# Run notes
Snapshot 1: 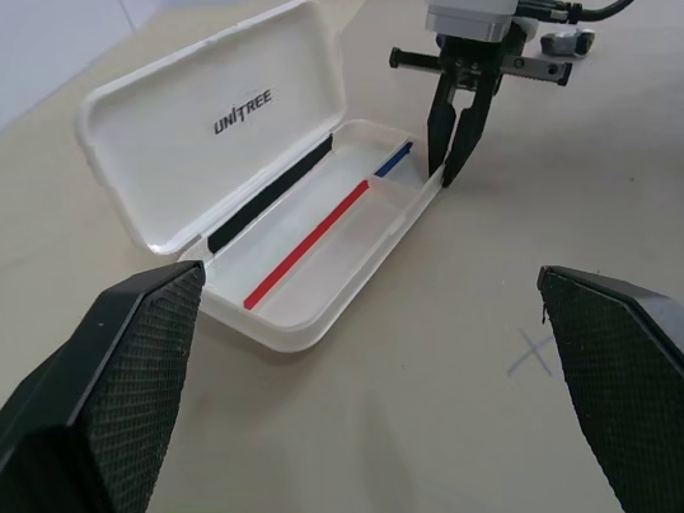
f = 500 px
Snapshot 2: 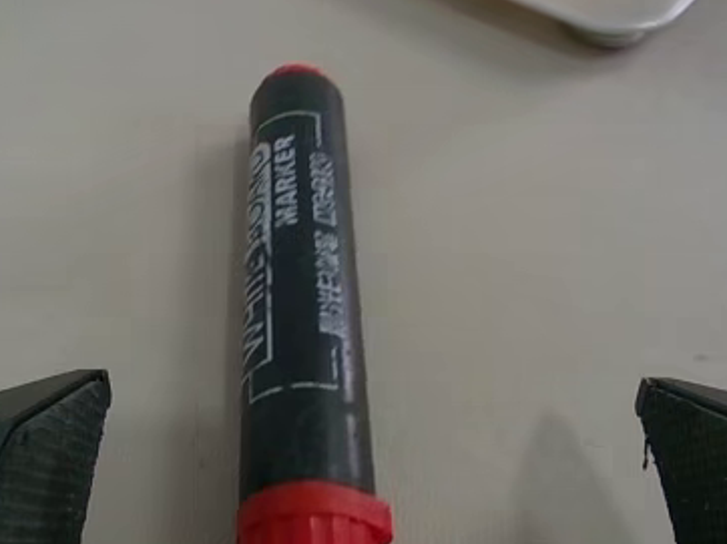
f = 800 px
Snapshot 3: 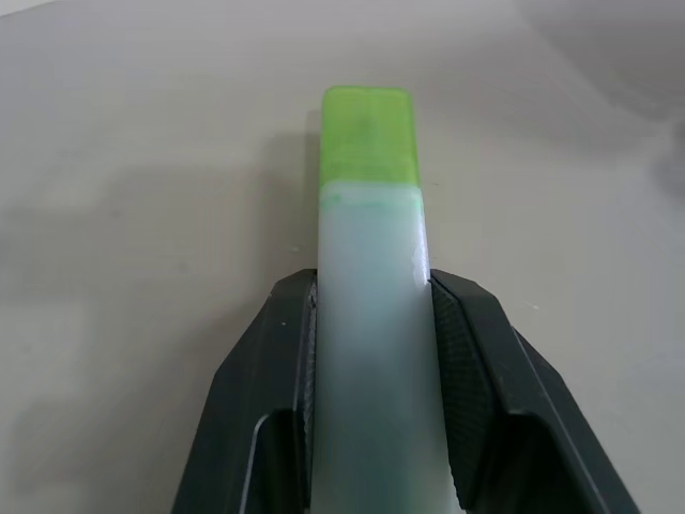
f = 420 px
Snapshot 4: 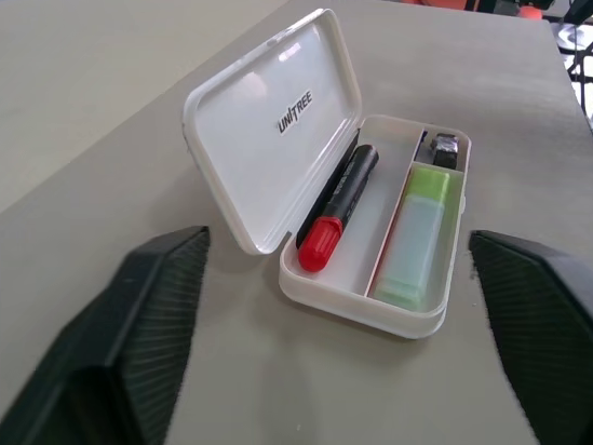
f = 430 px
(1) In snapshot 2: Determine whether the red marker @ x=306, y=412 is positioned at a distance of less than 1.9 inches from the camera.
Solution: No.
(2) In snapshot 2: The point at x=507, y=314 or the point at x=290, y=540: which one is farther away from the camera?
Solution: The point at x=507, y=314.
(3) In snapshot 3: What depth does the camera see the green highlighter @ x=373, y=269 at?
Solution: Roughly 3.4 inches.
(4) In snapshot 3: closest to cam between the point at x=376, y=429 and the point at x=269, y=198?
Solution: The point at x=376, y=429.
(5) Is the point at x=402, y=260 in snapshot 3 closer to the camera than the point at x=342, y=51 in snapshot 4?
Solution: Yes.
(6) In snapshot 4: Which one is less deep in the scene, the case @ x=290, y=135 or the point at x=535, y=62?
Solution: The case @ x=290, y=135.
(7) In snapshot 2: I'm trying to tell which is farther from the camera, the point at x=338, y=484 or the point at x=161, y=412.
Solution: The point at x=161, y=412.
